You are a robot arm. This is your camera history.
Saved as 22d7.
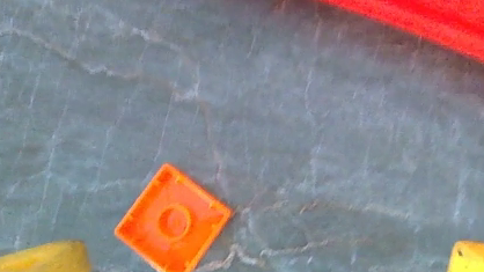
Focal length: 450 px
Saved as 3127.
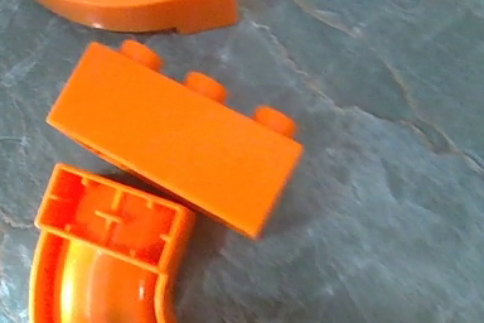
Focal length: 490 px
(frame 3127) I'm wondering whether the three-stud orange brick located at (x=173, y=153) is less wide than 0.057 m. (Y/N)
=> Y
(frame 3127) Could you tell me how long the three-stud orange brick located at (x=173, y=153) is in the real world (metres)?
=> Maybe 0.048 m.
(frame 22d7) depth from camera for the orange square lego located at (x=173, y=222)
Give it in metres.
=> Looks like 0.172 m.
